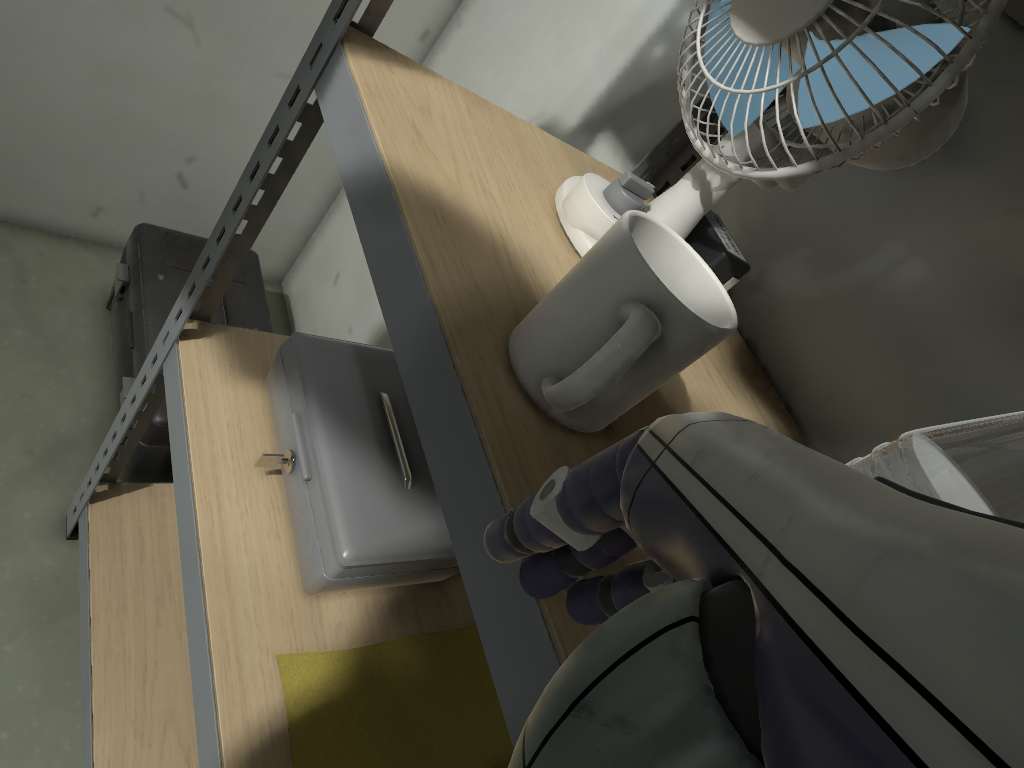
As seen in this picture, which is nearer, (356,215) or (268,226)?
(356,215)

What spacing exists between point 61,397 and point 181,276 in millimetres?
255

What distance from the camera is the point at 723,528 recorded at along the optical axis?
0.09 metres

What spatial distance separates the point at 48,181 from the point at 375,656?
1.00 m

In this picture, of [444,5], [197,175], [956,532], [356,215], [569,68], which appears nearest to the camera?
[956,532]

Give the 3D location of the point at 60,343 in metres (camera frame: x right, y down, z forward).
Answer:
(-0.724, -0.065, 1.057)

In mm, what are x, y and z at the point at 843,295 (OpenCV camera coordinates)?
(294, -79, 585)

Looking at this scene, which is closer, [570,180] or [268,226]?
[570,180]

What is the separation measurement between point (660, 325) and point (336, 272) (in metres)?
1.08

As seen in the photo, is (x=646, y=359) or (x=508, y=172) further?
(x=508, y=172)

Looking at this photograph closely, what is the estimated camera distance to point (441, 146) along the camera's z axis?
464 millimetres

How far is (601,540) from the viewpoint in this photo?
183 millimetres

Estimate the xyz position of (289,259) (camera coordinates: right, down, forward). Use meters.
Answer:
(-0.475, -0.266, 1.406)

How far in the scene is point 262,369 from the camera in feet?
2.30

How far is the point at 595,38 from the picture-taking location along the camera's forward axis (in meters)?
0.84

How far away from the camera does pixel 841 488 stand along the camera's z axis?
82mm

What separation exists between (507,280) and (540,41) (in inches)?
25.85

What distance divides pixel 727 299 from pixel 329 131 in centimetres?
29.5

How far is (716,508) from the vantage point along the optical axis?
0.302 ft

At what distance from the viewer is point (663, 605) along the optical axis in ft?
0.27

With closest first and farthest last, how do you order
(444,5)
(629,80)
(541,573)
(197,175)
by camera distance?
1. (541,573)
2. (629,80)
3. (444,5)
4. (197,175)

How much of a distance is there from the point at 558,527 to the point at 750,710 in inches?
3.69

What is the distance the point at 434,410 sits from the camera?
1.097 ft
